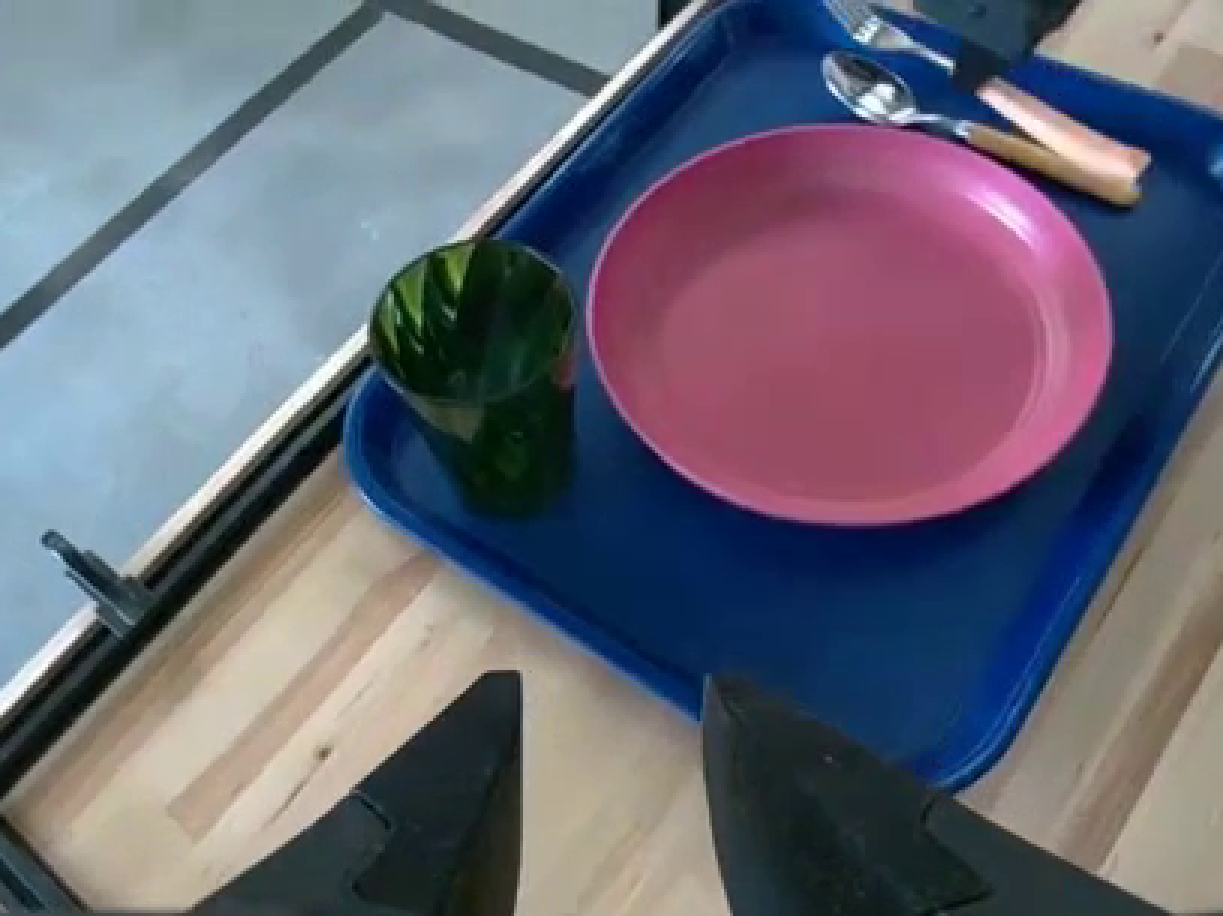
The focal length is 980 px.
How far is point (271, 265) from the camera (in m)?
1.796
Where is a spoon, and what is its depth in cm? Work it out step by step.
Location: (860, 79)
Edges: (825, 72), (1120, 206)
Size in the image = √((1120 − 825)² + (206 − 72)²) = 324 px
Real size ≈ 18.6 cm
Depth = focal length × real size / size in the image = 980 × 18.6 / 324 = 56.3 cm
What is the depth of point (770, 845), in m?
0.084
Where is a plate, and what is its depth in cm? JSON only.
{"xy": [851, 343], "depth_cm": 50.9}
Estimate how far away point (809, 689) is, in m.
0.437
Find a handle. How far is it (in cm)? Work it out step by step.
Location: (1107, 154)
Edges: (981, 93), (1140, 172)
Size in the image = √((1140 − 981)² + (172 − 93)²) = 178 px
Real size ≈ 9.9 cm
Depth = focal length × real size / size in the image = 980 × 9.9 / 178 = 54.5 cm
